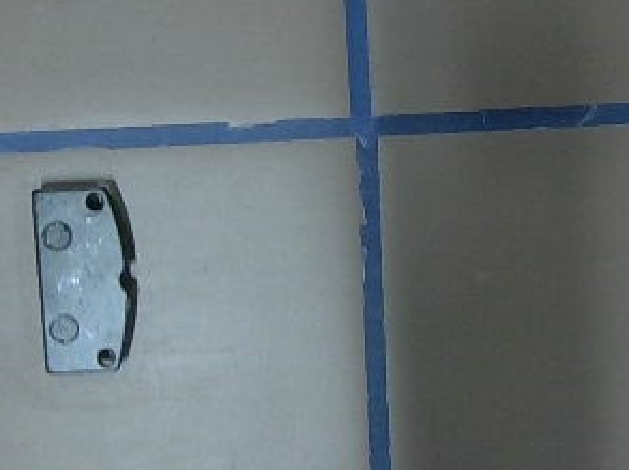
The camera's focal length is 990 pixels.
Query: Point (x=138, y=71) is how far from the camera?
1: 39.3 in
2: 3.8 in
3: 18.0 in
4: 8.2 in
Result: 3
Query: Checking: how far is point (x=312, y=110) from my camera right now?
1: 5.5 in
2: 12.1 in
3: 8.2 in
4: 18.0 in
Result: 4
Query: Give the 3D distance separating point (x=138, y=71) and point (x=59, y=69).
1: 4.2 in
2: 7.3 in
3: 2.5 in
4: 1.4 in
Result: 4
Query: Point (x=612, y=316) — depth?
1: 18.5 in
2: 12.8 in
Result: 1
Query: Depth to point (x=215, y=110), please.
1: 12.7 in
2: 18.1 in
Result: 2
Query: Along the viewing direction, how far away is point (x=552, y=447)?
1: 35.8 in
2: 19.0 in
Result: 2
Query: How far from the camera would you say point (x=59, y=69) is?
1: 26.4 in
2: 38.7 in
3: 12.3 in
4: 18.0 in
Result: 4
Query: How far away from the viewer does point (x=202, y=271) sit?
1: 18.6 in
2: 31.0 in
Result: 1
